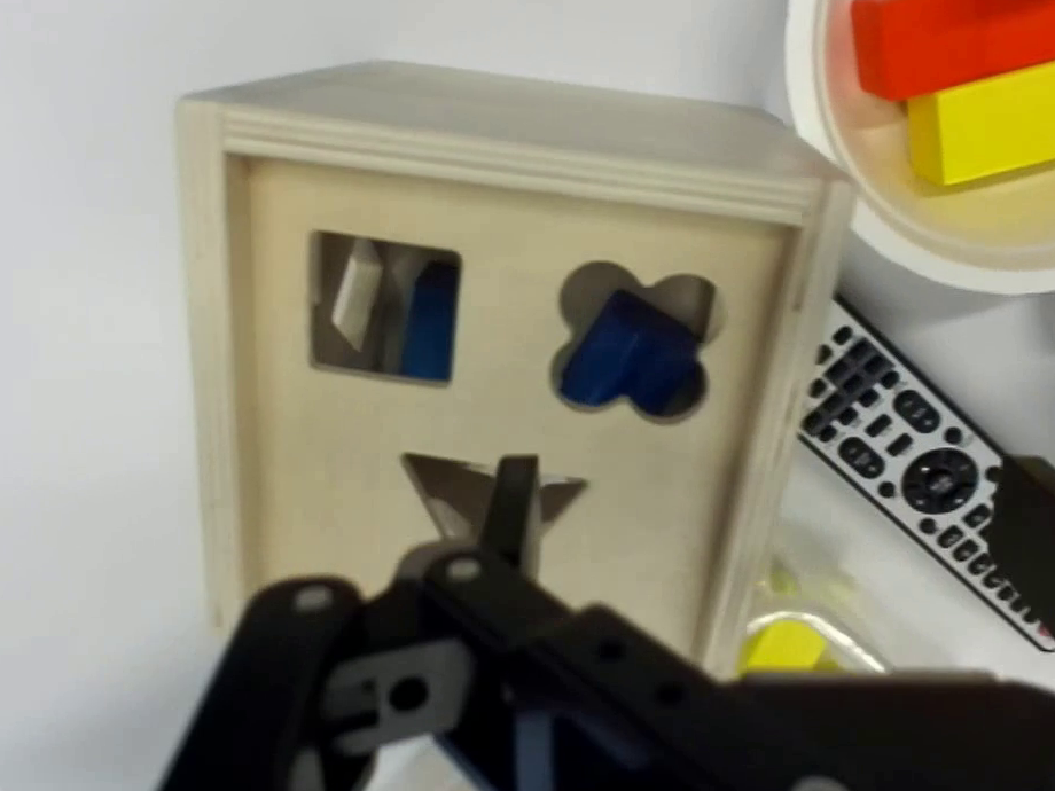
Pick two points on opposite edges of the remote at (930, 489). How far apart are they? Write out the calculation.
Real size ≈ 4.9 cm
Edges: (897, 525), (982, 434)
Apparent size = sqrt((982 - 897)^2 + (525 - 434)^2) = 125 px
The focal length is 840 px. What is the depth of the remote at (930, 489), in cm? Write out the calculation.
Distance from the camera = focal length * real size / apparent size = 840 * 4.9 / 125 = 32.9 cm
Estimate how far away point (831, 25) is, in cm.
26.6
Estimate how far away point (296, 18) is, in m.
0.290
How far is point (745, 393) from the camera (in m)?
0.193
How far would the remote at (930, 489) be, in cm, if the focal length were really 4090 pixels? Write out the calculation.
Distance from the camera = focal length * real size / apparent size = 4090 * 4.9 / 125 = 160.3 cm
